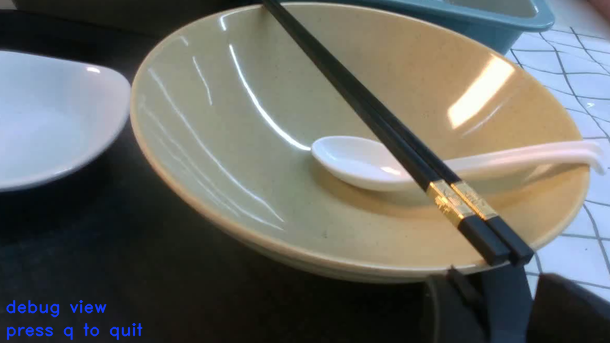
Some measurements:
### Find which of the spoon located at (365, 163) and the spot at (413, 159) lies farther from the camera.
The spoon located at (365, 163).

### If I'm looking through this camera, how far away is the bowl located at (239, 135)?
26.9 centimetres.

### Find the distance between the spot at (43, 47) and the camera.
37.4 centimetres.

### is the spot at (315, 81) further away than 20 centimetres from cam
Yes.

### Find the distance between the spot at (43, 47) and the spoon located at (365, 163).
27.6 centimetres.

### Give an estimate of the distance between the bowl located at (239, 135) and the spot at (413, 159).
13.5 centimetres.

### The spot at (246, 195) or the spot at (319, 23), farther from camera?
The spot at (319, 23).

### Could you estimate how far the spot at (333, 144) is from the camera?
28.1 centimetres.

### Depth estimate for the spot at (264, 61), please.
29.1 centimetres.

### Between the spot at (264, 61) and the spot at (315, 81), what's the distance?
3.5 centimetres.

